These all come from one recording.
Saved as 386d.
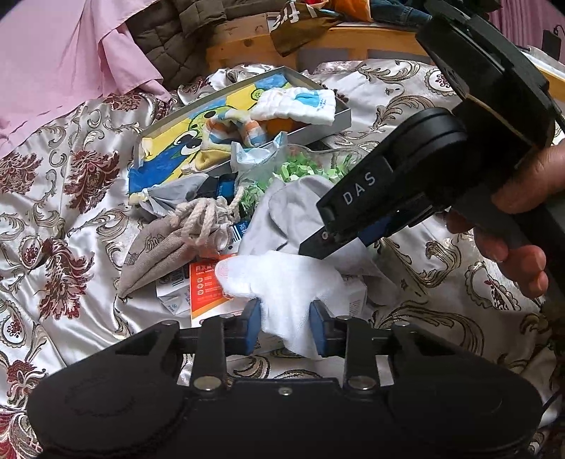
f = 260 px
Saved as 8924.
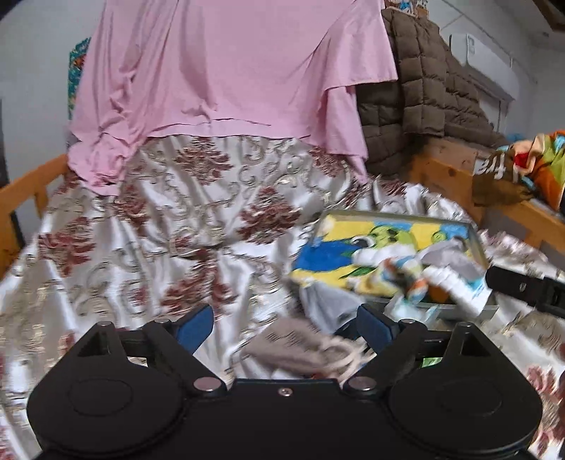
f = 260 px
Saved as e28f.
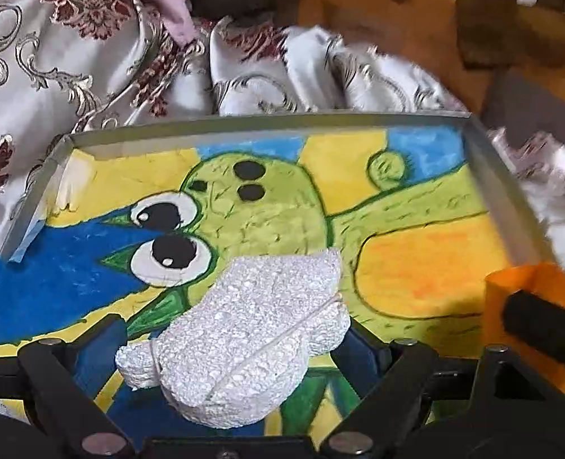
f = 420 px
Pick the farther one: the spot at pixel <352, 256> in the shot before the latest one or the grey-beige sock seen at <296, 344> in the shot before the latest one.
spot at pixel <352, 256> in the shot before the latest one
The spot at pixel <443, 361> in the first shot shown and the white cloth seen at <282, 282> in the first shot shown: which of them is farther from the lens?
white cloth seen at <282, 282> in the first shot shown
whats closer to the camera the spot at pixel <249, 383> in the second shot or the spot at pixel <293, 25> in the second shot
spot at pixel <249, 383> in the second shot
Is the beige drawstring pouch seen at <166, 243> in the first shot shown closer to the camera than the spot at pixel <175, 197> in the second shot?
yes
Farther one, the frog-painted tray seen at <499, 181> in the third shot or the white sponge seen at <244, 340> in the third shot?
frog-painted tray
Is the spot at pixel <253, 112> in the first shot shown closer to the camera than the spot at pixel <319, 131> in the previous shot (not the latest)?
yes
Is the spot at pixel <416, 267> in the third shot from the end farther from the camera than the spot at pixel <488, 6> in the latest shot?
no
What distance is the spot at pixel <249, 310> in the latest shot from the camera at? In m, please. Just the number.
0.14
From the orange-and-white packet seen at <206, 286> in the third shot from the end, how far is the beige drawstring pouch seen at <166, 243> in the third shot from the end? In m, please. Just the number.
0.05
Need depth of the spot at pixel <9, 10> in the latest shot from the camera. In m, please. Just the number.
0.35
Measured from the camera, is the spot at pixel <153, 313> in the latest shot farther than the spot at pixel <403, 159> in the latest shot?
no
